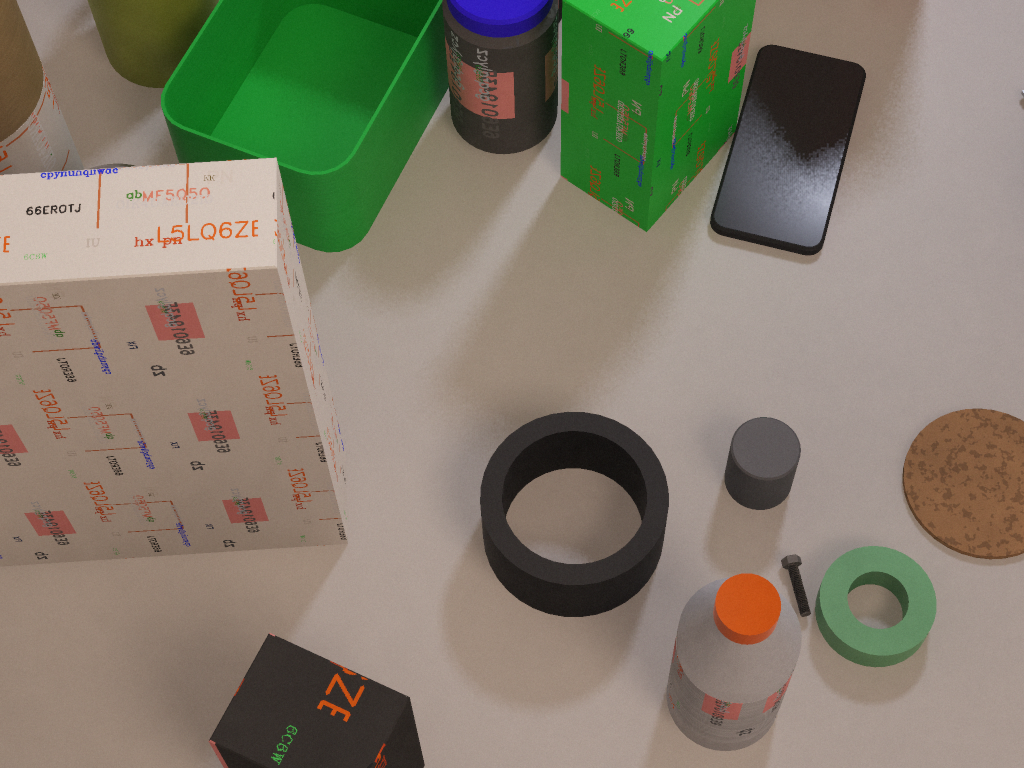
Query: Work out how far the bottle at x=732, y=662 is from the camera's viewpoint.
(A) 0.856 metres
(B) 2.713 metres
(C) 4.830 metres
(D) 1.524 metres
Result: A
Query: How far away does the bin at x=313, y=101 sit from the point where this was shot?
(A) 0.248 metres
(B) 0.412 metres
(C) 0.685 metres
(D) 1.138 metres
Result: D
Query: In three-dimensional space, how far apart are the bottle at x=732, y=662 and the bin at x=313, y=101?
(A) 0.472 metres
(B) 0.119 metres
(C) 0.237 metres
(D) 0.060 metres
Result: A
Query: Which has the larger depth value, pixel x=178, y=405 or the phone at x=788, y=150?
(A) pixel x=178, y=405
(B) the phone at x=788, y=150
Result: B
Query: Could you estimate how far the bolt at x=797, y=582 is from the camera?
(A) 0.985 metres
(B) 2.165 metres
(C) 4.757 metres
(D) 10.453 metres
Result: A
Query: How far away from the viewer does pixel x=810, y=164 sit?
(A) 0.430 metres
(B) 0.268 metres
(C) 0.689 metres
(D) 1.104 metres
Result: D
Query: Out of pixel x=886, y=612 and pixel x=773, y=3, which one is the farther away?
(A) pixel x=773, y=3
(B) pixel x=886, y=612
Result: A
